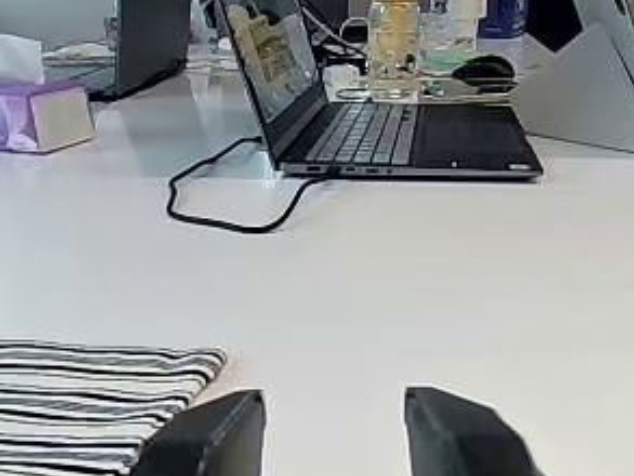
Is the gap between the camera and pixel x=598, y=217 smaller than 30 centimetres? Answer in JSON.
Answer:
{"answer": false}
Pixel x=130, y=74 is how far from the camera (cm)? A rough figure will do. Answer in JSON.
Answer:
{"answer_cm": 106}
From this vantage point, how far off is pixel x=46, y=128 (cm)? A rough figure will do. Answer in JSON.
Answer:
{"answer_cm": 74}
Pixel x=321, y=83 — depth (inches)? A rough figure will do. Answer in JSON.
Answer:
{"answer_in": 35}
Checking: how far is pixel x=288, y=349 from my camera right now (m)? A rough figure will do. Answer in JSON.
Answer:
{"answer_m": 0.34}
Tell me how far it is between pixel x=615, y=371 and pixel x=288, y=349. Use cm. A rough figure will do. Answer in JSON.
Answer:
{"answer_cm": 16}
